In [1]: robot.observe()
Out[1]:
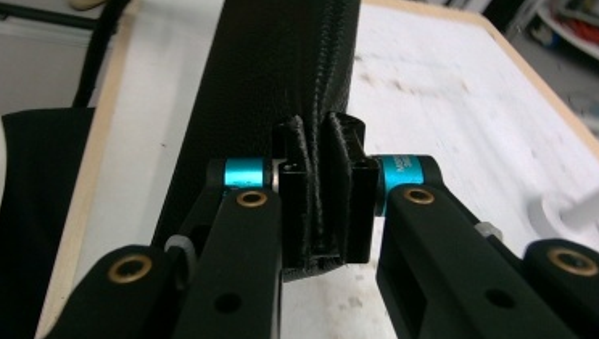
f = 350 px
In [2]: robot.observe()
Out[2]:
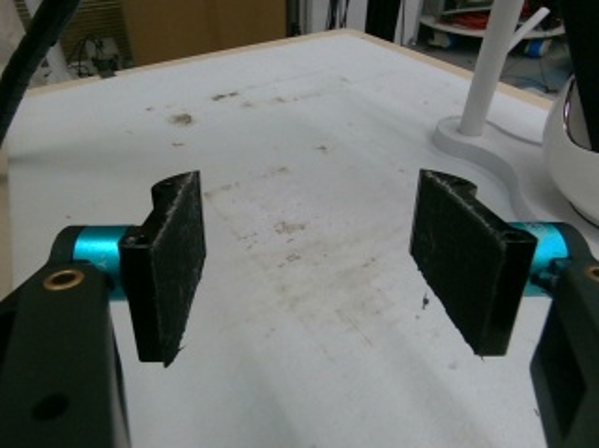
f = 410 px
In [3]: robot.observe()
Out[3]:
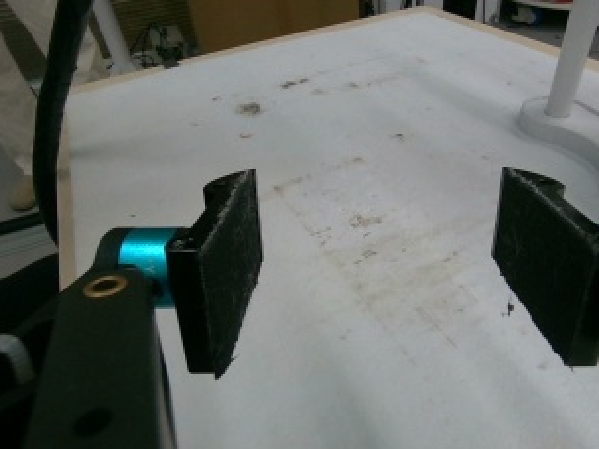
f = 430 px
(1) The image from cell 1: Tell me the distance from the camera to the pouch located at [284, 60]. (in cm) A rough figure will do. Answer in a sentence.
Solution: From the look of it, the pouch located at [284, 60] is 16 centimetres from the camera.
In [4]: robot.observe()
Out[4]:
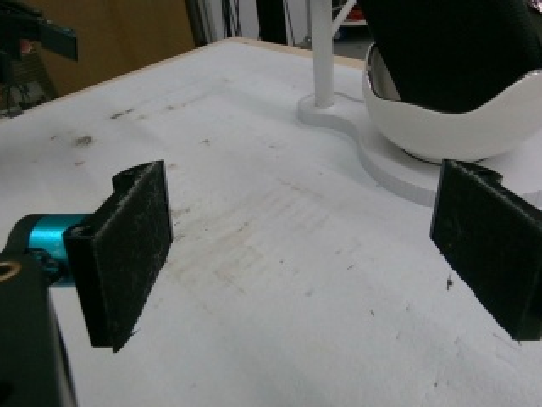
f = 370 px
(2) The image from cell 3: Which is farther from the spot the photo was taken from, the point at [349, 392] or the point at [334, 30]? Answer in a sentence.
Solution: Between the point at [334, 30] and the point at [349, 392], the one that lies farther from the camera is the point at [334, 30].
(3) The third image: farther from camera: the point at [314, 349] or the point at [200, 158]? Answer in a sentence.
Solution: Of the point at [314, 349] and the point at [200, 158], the one with the larger depth is the point at [200, 158].
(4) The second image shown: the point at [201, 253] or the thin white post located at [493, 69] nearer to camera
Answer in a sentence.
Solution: The point at [201, 253] and the thin white post located at [493, 69] differ in depth, and the closer of them is the point at [201, 253].
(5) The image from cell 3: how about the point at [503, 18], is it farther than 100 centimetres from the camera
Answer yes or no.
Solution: yes
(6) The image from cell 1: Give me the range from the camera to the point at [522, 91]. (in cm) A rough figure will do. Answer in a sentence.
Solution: From where the picture was taken, the point at [522, 91] is about 46 centimetres away.
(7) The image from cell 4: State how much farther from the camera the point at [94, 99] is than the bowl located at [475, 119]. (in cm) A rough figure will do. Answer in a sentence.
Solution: The depth gap between the bowl located at [475, 119] and the farther point at [94, 99] is 31 centimetres.
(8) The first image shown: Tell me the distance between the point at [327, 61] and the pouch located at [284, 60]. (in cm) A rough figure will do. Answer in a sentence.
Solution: The point at [327, 61] and the pouch located at [284, 60] are 2 centimetres apart.
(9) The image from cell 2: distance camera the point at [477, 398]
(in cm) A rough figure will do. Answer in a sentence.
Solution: In camera coordinates, the point at [477, 398] has a depth of 19 centimetres.
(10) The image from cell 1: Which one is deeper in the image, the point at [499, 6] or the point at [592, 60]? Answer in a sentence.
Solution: Of the two, the point at [592, 60] and the point at [499, 6], the farther is the point at [592, 60].
